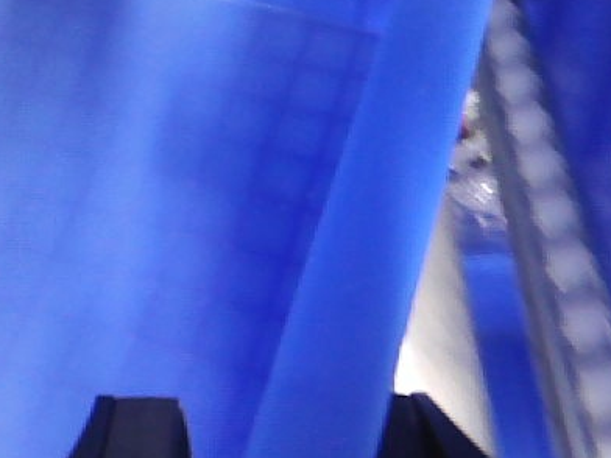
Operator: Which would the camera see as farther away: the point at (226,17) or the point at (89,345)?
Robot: the point at (226,17)
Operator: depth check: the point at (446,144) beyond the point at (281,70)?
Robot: no
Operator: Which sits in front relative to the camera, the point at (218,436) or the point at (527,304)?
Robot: the point at (218,436)
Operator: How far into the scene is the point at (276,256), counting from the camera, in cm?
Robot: about 29.5 centimetres
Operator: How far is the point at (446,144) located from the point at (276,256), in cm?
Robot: about 16.5 centimetres
